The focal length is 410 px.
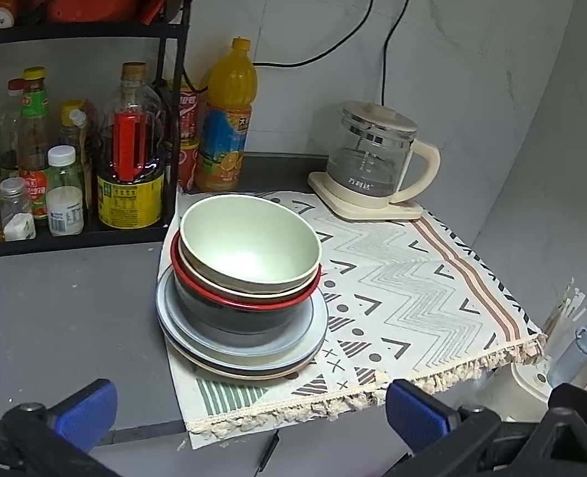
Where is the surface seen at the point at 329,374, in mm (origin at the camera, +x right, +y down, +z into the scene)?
(44, 157, 463)

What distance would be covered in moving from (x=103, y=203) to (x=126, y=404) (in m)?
0.297

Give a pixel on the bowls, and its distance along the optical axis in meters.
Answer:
(249,248), 0.491 meters

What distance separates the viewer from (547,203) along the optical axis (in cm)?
114.8

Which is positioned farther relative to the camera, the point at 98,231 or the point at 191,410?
the point at 98,231

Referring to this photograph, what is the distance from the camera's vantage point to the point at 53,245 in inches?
20.48

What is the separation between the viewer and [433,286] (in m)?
0.671

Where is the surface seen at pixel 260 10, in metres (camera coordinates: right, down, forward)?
(-0.049, -0.407, 0.650)

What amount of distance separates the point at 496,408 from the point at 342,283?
2.379 ft

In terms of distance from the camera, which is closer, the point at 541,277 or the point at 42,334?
the point at 42,334

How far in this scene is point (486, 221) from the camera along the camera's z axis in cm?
137.1

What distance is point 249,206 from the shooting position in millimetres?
489

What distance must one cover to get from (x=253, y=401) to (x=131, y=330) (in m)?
0.169

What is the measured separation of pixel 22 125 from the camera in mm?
459

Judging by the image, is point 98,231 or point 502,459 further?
point 98,231

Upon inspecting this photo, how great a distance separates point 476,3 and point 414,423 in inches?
40.27

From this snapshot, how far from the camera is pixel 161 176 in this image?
0.559 metres

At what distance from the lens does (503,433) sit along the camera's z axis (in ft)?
0.272
